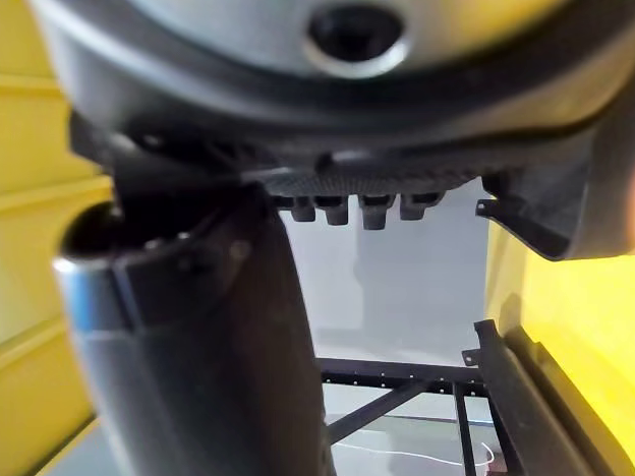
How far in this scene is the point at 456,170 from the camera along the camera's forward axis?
0.217 ft

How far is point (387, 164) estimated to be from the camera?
0.207ft

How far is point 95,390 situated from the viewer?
49mm

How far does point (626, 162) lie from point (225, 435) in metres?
0.10

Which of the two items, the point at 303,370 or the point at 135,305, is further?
the point at 303,370

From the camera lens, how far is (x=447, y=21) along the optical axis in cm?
5.3

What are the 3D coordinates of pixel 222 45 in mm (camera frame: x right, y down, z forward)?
(-17, -35, 57)

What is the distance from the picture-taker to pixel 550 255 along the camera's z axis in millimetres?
101

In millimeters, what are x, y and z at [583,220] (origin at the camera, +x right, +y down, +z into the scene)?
(77, -5, 87)

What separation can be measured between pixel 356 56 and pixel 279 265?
1.72 inches

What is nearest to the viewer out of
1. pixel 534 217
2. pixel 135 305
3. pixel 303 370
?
pixel 135 305

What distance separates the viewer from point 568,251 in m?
0.10

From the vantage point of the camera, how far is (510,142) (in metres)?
0.06

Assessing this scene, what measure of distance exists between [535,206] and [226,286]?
11.1 cm

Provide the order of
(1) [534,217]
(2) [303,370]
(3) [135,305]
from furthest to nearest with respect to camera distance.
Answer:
(1) [534,217] > (2) [303,370] > (3) [135,305]

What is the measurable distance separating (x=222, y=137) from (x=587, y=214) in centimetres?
9.7

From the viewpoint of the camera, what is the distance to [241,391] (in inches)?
2.11

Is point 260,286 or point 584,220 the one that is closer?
point 260,286

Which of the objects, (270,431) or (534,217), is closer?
(270,431)

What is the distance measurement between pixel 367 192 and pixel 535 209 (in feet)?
0.23

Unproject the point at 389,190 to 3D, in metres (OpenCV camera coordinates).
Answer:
(0.018, -0.012, 0.078)

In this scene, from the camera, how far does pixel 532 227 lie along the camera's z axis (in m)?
0.12

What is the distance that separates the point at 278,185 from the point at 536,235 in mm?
97
